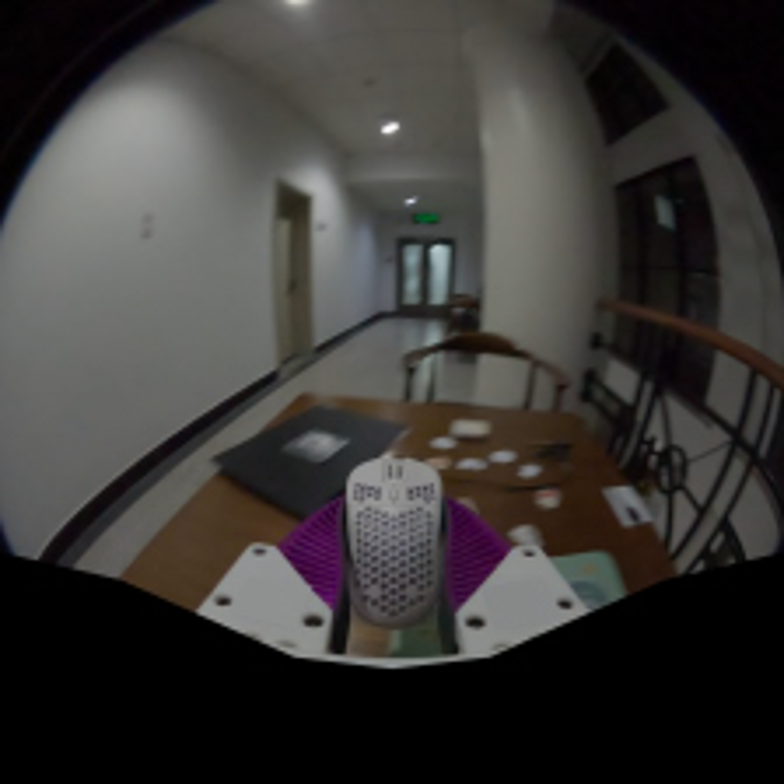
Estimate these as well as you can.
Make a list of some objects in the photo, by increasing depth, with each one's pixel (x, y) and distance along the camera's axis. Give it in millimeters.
1. green mat: [593, 579], 248 mm
2. white card: [631, 512], 339 mm
3. black laptop: [302, 463], 477 mm
4. wooden chair: [481, 341], 1345 mm

